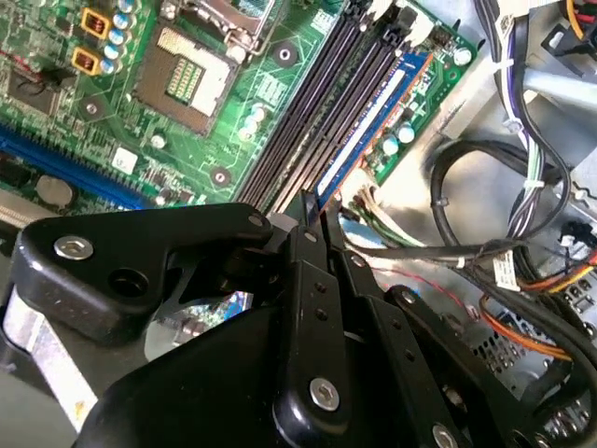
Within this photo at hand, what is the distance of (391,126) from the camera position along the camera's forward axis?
192 millimetres

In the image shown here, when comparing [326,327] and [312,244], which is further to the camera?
[312,244]

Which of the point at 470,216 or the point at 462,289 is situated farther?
the point at 462,289

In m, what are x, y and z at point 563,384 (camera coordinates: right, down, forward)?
(0.152, 0.092, 0.208)

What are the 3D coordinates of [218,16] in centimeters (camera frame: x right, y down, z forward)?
(-3.6, -9.5, 16.8)

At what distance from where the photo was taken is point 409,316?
107mm

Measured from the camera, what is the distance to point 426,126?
0.201 meters

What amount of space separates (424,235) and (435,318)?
14.1 centimetres

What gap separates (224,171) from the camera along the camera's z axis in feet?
0.693

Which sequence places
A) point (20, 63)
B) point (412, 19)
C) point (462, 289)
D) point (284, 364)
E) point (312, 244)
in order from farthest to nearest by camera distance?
point (462, 289) → point (20, 63) → point (412, 19) → point (312, 244) → point (284, 364)

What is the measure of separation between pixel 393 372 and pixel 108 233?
0.214 feet

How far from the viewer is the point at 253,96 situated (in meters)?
0.190

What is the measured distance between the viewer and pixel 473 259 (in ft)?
0.552

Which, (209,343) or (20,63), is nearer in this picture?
(209,343)

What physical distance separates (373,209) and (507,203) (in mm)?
105

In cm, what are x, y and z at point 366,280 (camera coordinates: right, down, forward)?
(2.2, 1.8, 11.8)

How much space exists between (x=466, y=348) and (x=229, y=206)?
0.078 meters

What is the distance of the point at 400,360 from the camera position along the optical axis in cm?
7.7

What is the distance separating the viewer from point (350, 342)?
0.290 ft

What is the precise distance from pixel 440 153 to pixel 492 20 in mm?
74

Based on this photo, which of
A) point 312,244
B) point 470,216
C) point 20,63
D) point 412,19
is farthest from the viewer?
point 470,216

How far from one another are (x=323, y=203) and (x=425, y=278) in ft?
0.458

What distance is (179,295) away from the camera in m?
0.096
